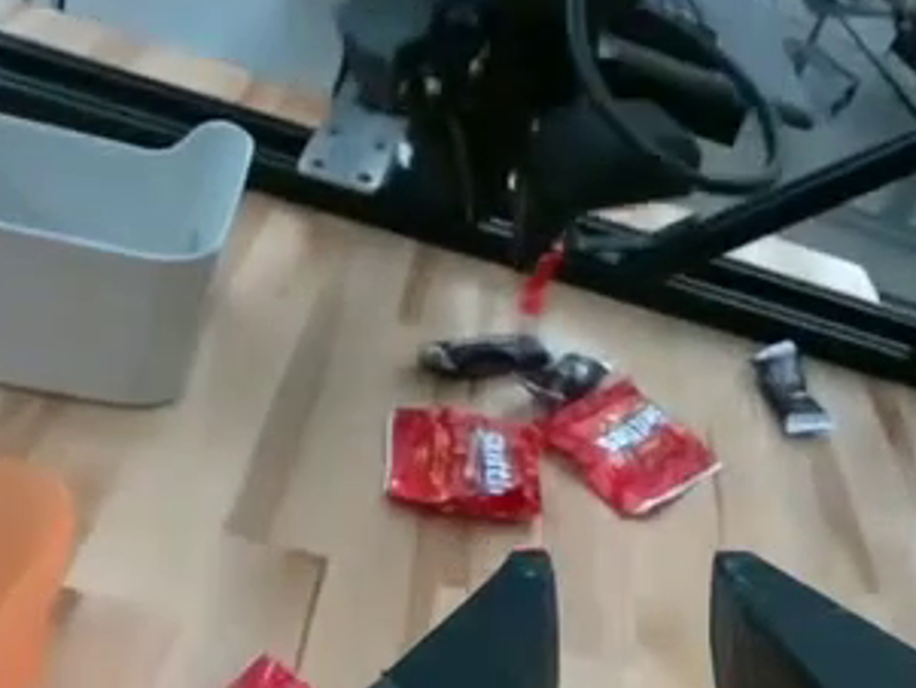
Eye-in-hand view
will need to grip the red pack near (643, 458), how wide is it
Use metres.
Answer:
0.071 metres
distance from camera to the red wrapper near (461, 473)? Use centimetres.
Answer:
44.0 centimetres
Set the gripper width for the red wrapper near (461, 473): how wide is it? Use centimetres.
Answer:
7.0 centimetres
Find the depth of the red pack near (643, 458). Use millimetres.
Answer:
501 millimetres
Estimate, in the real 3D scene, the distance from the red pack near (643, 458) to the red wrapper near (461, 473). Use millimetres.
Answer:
107 millimetres
